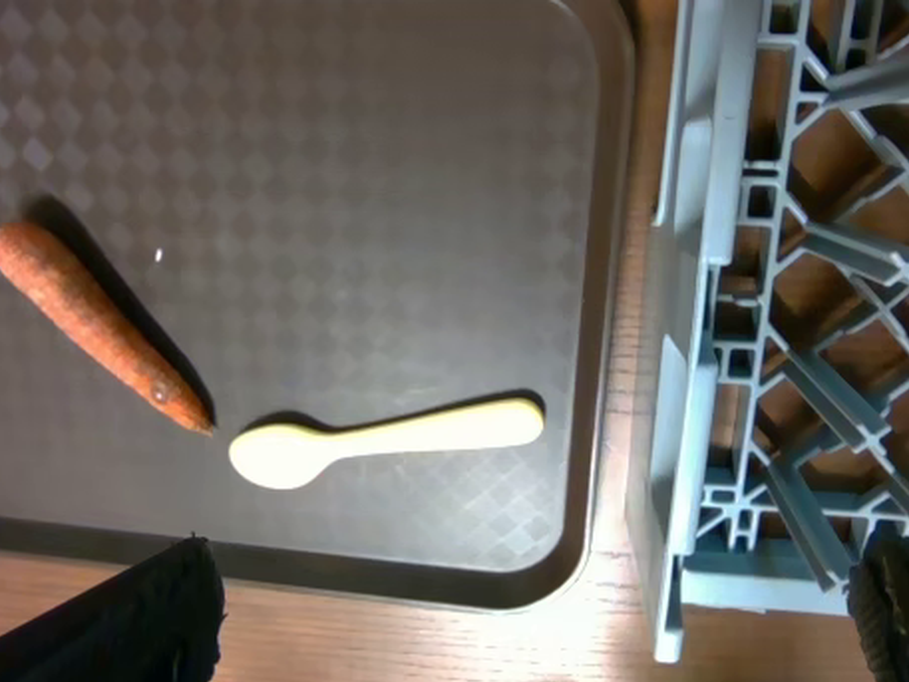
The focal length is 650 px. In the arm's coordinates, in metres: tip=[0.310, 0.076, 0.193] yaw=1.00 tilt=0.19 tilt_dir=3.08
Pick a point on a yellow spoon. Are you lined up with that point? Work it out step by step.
Yellow spoon: at (281, 454)
Spot straight below the gripper: (569, 315)
Gap right in the image ≈ -0.141 m
Gap up in the image ≈ -0.074 m
Image right, in the arm's axes = (cos(yaw), sin(yaw)) = (cos(1.00), sin(1.00)) = (0.540, 0.841)
Image up, in the arm's axes = (-sin(yaw), cos(yaw)) = (-0.841, 0.540)
Move = gap right × image right + gap up × image up = -0.141 × (0.540, 0.841) + (-0.074) × (-0.841, 0.540) = (-0.014, -0.159) m
Goal = tip + move = (0.310, 0.076) + (-0.014, -0.159) = (0.296, -0.083) m
Length of the move = √((-0.014)² + (-0.159)²) = 0.160 m
Lined up (within 0.02 m)? 0.160 ≥ 0.02, so no
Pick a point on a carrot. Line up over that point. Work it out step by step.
Carrot: at (34, 259)
Spot straight below the gripper: (569, 315)
Gap right in the image ≈ -0.234 m
Gap up in the image ≈ 0.024 m
Image right, in the arm's axes = (cos(yaw), sin(yaw)) = (cos(1.00), sin(1.00)) = (0.540, 0.841)
Image up, in the arm's axes = (-sin(yaw), cos(yaw)) = (-0.841, 0.540)
Move = gap right × image right + gap up × image up = -0.234 × (0.540, 0.841) + 0.024 × (-0.841, 0.540) = (-0.147, -0.184) m
Goal = tip + move = (0.310, 0.076) + (-0.147, -0.184) = (0.163, -0.108) m
Length of the move = √((-0.147)² + (-0.184)²) = 0.236 m
Lined up to begin with (within 0.02 m)? 0.236 ≥ 0.02, so no
